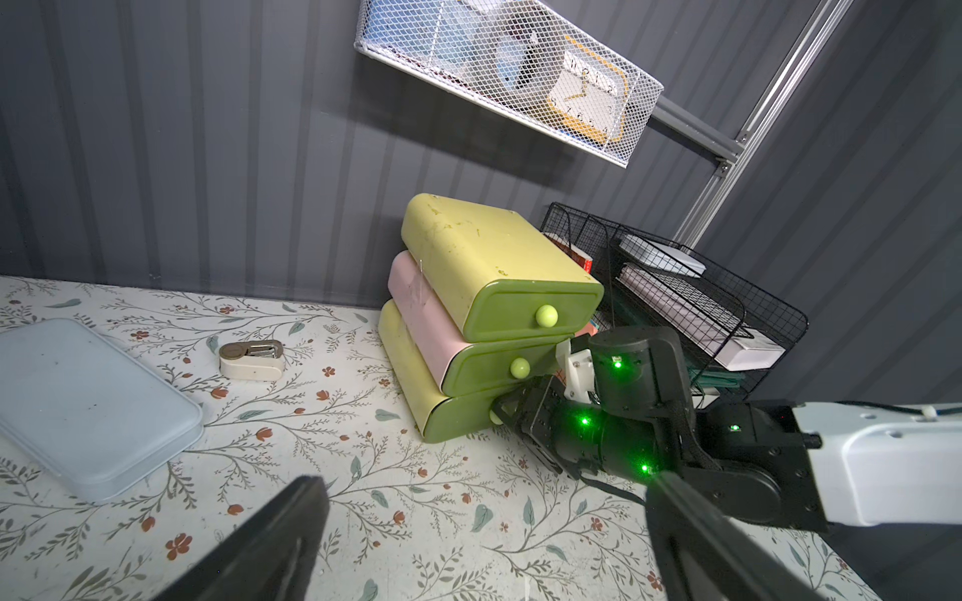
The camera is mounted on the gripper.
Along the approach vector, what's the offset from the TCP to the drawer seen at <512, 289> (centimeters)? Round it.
23

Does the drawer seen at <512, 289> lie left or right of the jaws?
right

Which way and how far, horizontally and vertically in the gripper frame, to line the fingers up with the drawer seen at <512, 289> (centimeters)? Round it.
right: 3, then down: 5

